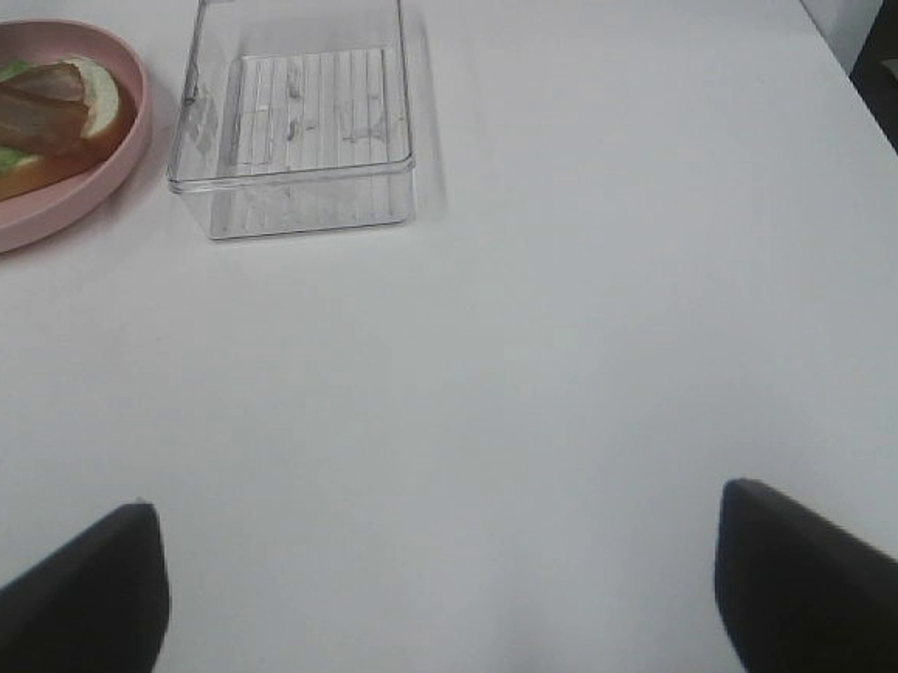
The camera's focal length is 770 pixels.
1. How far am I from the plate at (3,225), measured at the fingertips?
I estimate 15.7 inches.
